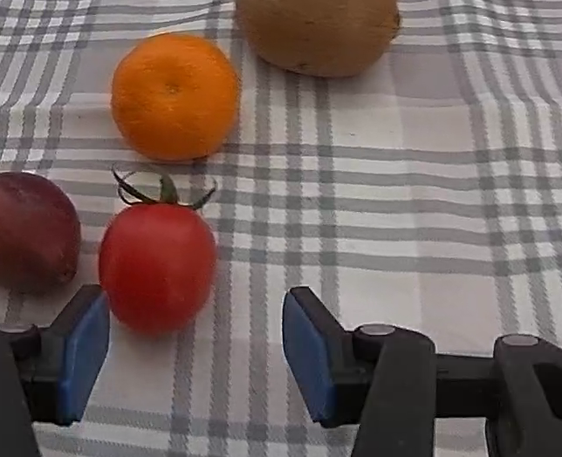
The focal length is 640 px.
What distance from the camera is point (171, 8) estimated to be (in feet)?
0.870

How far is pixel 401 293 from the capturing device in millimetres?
195

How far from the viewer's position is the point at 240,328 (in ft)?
0.625

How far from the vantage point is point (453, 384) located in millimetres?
92

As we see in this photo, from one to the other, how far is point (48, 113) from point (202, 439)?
0.435 feet

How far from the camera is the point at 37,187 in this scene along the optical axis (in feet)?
0.601

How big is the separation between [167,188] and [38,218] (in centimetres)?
4.8

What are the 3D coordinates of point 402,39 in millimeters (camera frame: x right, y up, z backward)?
(50, 74, -250)

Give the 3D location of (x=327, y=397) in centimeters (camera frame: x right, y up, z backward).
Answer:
(0.7, -2.6, -9.8)

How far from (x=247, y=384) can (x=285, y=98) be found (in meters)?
0.107

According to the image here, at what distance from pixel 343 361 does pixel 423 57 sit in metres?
0.175

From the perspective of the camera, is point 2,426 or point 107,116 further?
point 107,116

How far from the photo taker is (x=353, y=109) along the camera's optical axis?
0.232m

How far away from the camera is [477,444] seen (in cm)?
15.9

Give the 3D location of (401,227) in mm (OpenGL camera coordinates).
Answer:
(39, 0, -207)

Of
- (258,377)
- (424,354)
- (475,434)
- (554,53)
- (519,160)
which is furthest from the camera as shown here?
(554,53)

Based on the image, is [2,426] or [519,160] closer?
[2,426]

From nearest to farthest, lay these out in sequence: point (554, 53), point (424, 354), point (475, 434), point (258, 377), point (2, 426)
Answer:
point (2, 426), point (424, 354), point (475, 434), point (258, 377), point (554, 53)

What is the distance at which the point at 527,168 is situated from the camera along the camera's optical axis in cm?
21.7

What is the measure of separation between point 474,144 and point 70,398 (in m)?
0.173

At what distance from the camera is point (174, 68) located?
200mm

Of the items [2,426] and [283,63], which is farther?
[283,63]

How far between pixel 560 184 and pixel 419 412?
165mm
